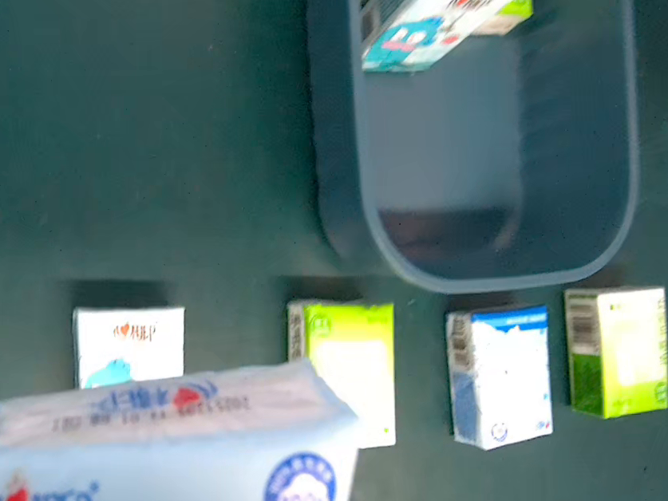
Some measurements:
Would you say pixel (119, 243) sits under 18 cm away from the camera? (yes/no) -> no
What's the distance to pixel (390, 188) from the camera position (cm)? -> Looks like 34 cm.
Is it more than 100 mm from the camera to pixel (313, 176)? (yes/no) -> yes
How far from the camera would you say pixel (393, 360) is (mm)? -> 307 mm.
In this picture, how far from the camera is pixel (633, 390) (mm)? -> 393 mm from the camera.
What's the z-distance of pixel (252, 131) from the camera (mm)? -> It's about 297 mm away.
